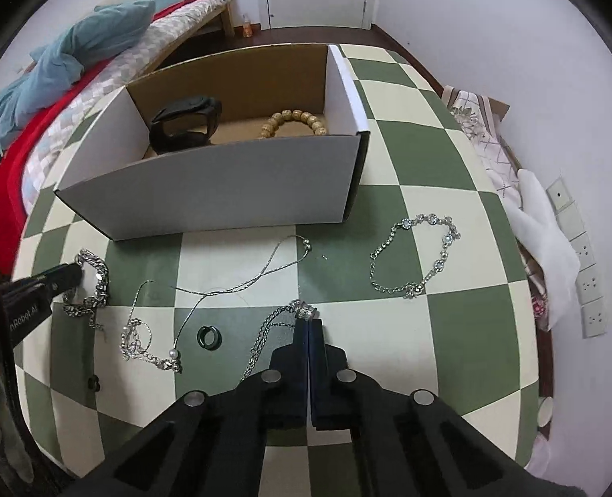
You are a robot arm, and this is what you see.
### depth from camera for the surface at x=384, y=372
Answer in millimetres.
117 millimeters.

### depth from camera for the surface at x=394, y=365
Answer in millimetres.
118 millimeters.

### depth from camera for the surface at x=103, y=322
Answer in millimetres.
126 millimeters.

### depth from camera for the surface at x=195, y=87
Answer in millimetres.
159 millimeters.

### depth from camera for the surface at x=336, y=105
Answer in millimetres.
138 millimeters.

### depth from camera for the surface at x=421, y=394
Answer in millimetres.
58 millimeters.

